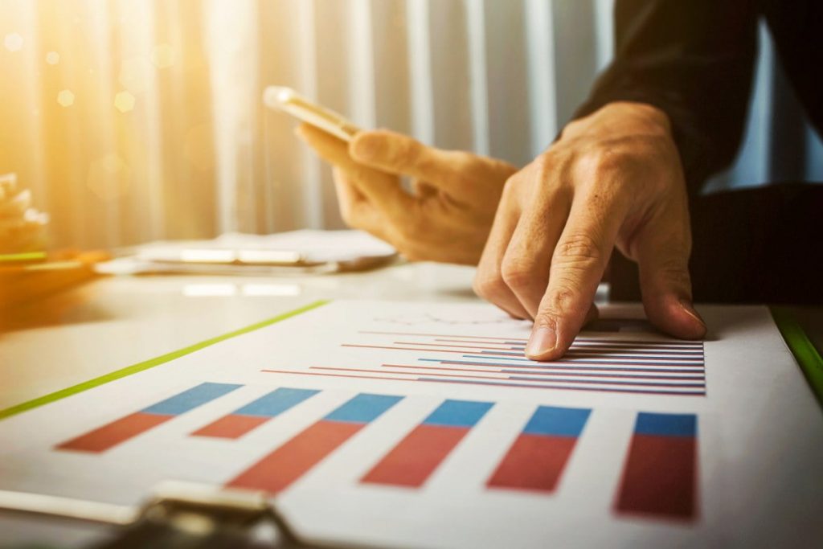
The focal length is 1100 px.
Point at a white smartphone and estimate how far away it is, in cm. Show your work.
Pixel: (309, 112)
Endpoints: (264, 92), (354, 133)
Size in the image = √((354 - 264)² + (133 - 92)²) = 99 px
Actual size ≈ 8.5 cm
Depth = focal length · actual size / size in the image = 1100 · 8.5 / 99 = 94.4 cm
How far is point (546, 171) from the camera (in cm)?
69.7
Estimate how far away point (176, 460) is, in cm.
45.2
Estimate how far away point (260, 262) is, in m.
1.044
